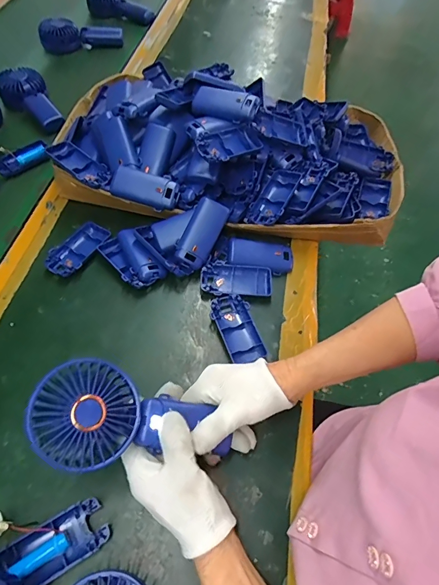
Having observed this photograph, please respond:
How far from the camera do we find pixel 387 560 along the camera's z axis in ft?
0.77

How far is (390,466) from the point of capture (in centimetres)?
28.2

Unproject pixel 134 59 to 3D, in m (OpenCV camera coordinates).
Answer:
(-0.192, -0.528, 0.858)

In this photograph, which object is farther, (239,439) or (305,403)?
(305,403)

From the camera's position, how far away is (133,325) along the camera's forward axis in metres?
0.48

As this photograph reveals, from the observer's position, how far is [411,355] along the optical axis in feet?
1.26

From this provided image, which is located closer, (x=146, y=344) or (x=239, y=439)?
(x=239, y=439)

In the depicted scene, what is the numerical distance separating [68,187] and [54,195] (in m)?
0.05

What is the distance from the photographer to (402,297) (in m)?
0.40

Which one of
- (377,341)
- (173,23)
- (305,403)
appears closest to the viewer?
(377,341)

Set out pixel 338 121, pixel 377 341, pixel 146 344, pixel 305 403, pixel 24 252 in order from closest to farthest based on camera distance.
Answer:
pixel 377 341 → pixel 305 403 → pixel 146 344 → pixel 24 252 → pixel 338 121

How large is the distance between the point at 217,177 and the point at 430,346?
344 mm

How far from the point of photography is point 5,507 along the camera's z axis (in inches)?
14.17

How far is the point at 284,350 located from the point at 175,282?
0.17 m

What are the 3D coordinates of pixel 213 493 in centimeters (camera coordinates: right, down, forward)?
(-0.5, 17.0, 32.0)

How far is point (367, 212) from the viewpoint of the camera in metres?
0.58

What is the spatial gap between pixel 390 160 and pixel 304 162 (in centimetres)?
16.3

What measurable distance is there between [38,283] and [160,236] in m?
0.17

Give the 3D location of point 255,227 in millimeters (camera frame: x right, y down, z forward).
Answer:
(50, -91, 528)

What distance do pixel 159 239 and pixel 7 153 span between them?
340 mm

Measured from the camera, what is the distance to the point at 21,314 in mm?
474

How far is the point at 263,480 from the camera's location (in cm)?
38.7

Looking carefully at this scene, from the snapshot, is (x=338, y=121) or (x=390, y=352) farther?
(x=338, y=121)
